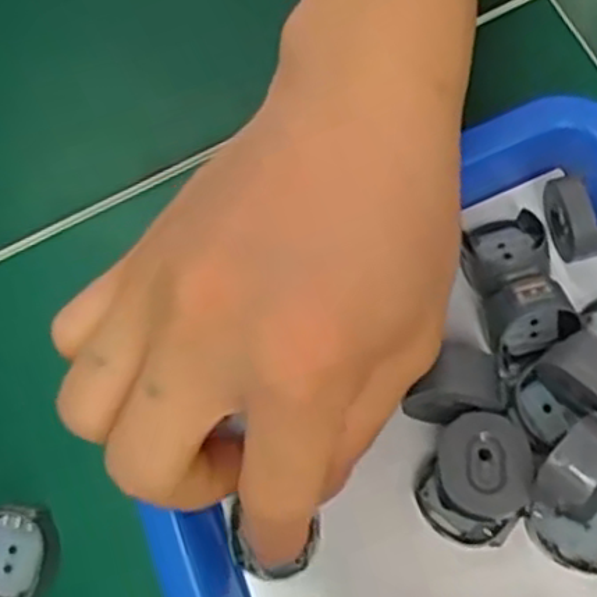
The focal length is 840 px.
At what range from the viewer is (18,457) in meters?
0.275

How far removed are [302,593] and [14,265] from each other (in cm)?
14.3

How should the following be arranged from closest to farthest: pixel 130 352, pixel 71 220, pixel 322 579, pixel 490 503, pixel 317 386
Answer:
pixel 317 386 → pixel 130 352 → pixel 490 503 → pixel 322 579 → pixel 71 220

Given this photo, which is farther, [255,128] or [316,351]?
[255,128]

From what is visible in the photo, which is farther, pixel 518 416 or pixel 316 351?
pixel 518 416

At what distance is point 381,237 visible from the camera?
19.3cm

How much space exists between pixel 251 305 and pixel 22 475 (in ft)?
0.420

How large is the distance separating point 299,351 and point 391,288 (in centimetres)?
2.8

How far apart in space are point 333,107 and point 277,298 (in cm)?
5.0

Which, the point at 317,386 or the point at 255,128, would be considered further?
the point at 255,128

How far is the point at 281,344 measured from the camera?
0.183 m

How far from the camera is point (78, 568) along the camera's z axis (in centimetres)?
26.4

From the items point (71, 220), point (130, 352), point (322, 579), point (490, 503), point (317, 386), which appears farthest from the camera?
point (71, 220)

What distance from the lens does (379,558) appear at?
0.831 ft

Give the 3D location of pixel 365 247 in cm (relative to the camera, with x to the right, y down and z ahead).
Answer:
(1.5, -1.2, 19.1)

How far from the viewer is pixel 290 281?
186 millimetres

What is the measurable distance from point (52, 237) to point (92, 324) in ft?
0.280

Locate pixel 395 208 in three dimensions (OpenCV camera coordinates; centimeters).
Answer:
(2.3, -2.1, 19.5)

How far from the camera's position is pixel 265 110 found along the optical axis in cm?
22.0

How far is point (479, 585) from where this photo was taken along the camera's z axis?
25.0 cm

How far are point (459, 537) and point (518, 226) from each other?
9.3 centimetres

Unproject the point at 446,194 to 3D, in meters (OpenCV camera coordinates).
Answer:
(0.037, -0.026, 0.206)

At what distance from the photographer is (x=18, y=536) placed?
0.261 metres
